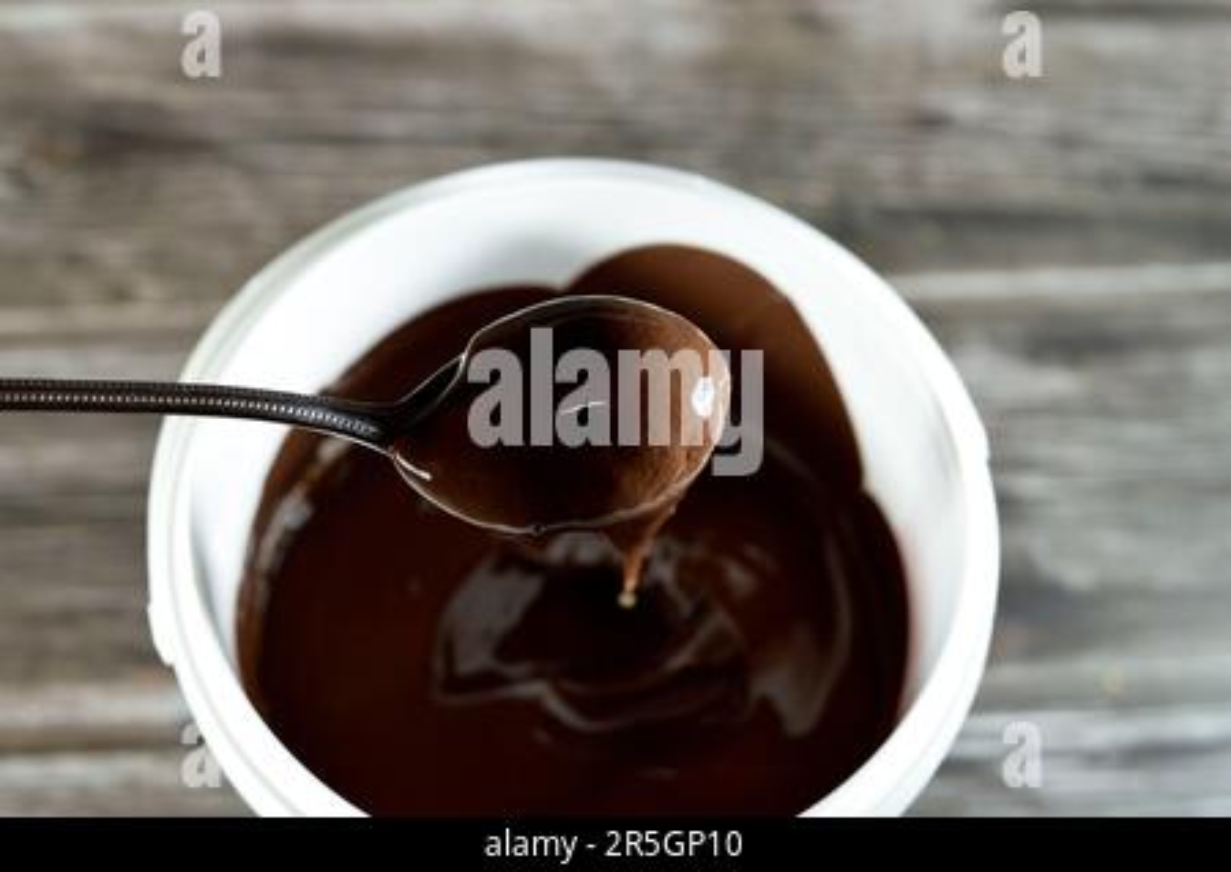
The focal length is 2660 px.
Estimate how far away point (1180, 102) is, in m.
0.572
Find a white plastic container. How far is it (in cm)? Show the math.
Position in the image: (551, 250)
Opposite edges: (173, 422), (986, 438)
Apparent size = sqrt((986 - 173)**2 + (438 - 422)**2) = 813 px
Real size ~ 14.8 cm
Depth = focal length * real size / apparent size = 2660 * 14.8 / 813 = 48.4 cm
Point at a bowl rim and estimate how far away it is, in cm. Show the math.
Position in the image: (296, 783)
Opposite edges: (149, 520), (994, 528)
Apparent size = sqrt((994 - 149)**2 + (528 - 520)**2) = 845 px
Real size ~ 14.6 cm
Depth = focal length * real size / apparent size = 2660 * 14.6 / 845 = 46.0 cm
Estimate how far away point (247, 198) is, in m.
0.560
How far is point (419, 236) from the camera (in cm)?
49.0
